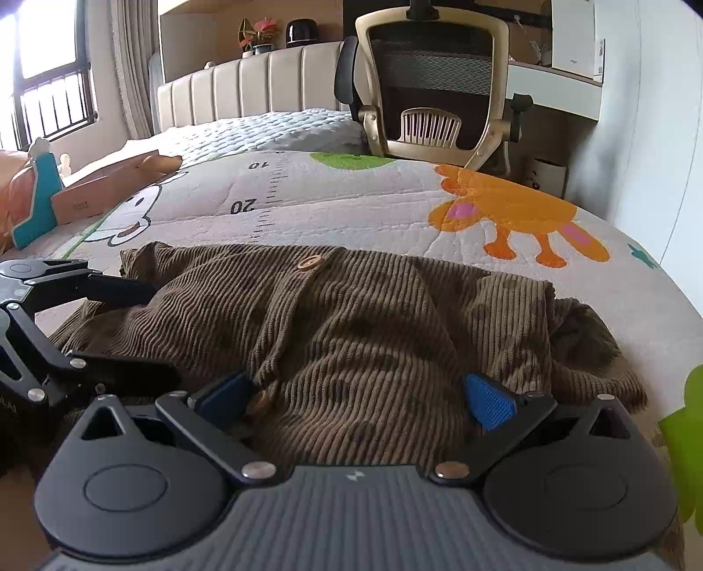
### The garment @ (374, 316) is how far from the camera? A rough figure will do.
approximately 6 inches

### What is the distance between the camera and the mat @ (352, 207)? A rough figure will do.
approximately 13 inches

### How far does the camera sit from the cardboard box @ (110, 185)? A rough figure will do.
approximately 17 inches

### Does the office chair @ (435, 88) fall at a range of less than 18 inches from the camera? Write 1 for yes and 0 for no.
0

